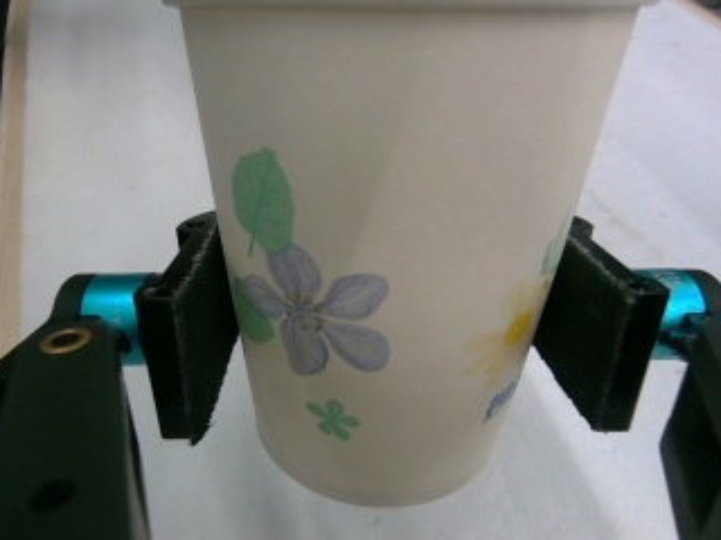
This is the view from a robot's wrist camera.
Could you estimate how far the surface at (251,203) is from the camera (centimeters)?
6.9 centimeters.
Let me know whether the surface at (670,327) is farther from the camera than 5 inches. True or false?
False.
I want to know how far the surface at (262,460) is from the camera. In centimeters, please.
15.2 centimeters.
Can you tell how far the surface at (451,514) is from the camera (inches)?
5.9 inches.
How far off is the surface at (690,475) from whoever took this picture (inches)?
2.7 inches.
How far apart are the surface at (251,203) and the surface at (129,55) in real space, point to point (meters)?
0.270 meters.
